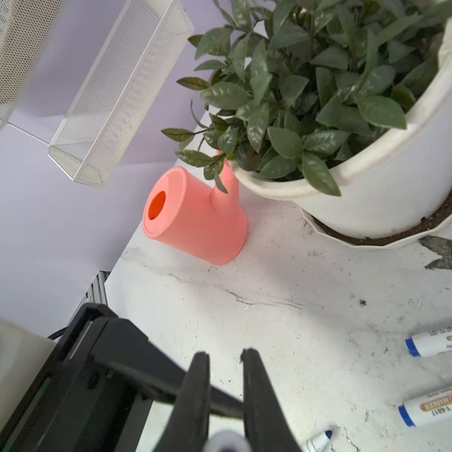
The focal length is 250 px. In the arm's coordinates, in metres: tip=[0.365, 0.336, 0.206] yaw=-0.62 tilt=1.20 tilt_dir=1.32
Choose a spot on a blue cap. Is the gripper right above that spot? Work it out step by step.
Blue cap: at (402, 410)
Where the gripper would land: (372, 382)
Offset right in the picture ≈ 0.018 m
Offset up in the picture ≈ -0.017 m
Picture right, in the arm's axes = (cos(yaw), sin(yaw)) = (cos(-0.62), sin(-0.62)) = (0.814, -0.581)
Picture up, in the arm's axes = (-sin(yaw), cos(yaw)) = (0.581, 0.814)
Move = offset right × picture right + offset up × picture up = 0.018 × (0.814, -0.581) + (-0.017) × (0.581, 0.814) = (0.005, -0.024) m
Target = tip + move = (0.365, 0.336) + (0.005, -0.024) = (0.370, 0.312) m
Length of the move = √(0.005² + (-0.024)²) = 0.025 m
Lined up (within 0.02 m)? 0.025 ≥ 0.02, so no
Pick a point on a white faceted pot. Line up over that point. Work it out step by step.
White faceted pot: at (395, 181)
Where the gripper would land: (372, 382)
Offset right in the picture ≈ 0.072 m
Offset up in the picture ≈ 0.098 m
Picture right, in the arm's axes = (cos(yaw), sin(yaw)) = (cos(-0.62), sin(-0.62)) = (0.814, -0.581)
Picture up, in the arm's axes = (-sin(yaw), cos(yaw)) = (0.581, 0.814)
Move = offset right × picture right + offset up × picture up = 0.072 × (0.814, -0.581) + 0.098 × (0.581, 0.814) = (0.116, 0.038) m
Target = tip + move = (0.365, 0.336) + (0.116, 0.038) = (0.481, 0.374) m
Length of the move = √(0.116² + 0.038²) = 0.122 m
Already lined up (within 0.02 m)? 0.122 ≥ 0.02, so no
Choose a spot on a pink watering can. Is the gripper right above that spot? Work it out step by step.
Pink watering can: at (194, 217)
Where the gripper would land: (372, 382)
Offset right in the picture ≈ -0.122 m
Offset up in the picture ≈ 0.160 m
Picture right, in the arm's axes = (cos(yaw), sin(yaw)) = (cos(-0.62), sin(-0.62)) = (0.814, -0.581)
Picture up, in the arm's axes = (-sin(yaw), cos(yaw)) = (0.581, 0.814)
Move = offset right × picture right + offset up × picture up = -0.122 × (0.814, -0.581) + 0.160 × (0.581, 0.814) = (-0.006, 0.201) m
Target = tip + move = (0.365, 0.336) + (-0.006, 0.201) = (0.359, 0.537) m
Length of the move = √((-0.006)² + 0.201²) = 0.201 m
Lined up (within 0.02 m)? 0.201 ≥ 0.02, so no
